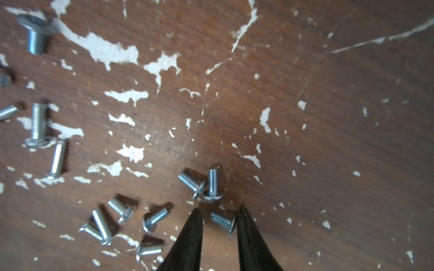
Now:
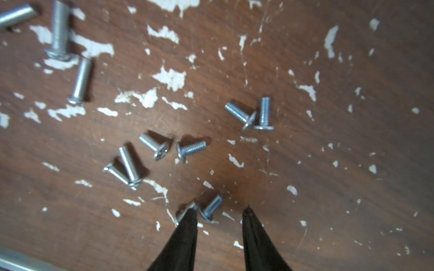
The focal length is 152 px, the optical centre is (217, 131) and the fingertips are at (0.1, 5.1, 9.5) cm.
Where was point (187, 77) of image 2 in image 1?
[146, 151]
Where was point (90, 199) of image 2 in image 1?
[73, 251]
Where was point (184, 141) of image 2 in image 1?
[148, 203]
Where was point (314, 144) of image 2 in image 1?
[266, 203]
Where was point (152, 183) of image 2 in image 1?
[125, 237]
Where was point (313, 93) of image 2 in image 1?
[257, 161]
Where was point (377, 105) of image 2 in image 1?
[318, 170]
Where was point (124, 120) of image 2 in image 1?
[96, 186]
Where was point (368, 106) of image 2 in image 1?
[310, 170]
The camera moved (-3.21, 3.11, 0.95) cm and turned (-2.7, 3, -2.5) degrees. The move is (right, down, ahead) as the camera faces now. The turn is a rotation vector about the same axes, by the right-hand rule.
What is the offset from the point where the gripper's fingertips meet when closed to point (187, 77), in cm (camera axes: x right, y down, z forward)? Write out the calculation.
Same point in image 1: (146, 151)
Lens distortion: small
Corrected for the turn = (146, 151) rotated by (2.7, -3, 2.5) degrees = (136, 141)
Parallax in y = 141 - 77 = 64 px
Pixels from centre = 141 - 131 = 10 px
Depth = (focal length * move down - pixels from centre * move ahead) / parallax = (152 * 3.11 - 10 * 0.95) / 64 = (472.72 - 9.5) / 64 = 463.22 / 64 = 7.2 cm
Right of the camera ~ -1.4 cm
Down from the camera ~ -2.4 cm
From the fingertips = (right, down, depth) - fingertips = (-1.4, -2.4, 7.2) - (0.1, 5.1, 9.5) = (-1.5, -7.5, -2.3) cm
Between the fingers? no
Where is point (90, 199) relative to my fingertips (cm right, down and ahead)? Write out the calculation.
Same point in image 1: (73, 251)
Lens distortion: small, but non-square pixels can throw off triangulation
Depth ~ 10.4 cm
Right of the camera ~ -8.8 cm
Down from the camera ~ 4.4 cm
From the fingertips = (right, down, depth) - fingertips = (-8.8, 4.4, 10.4) - (0.1, 5.1, 9.5) = (-8.9, -0.7, 0.9) cm
Between the fingers? no
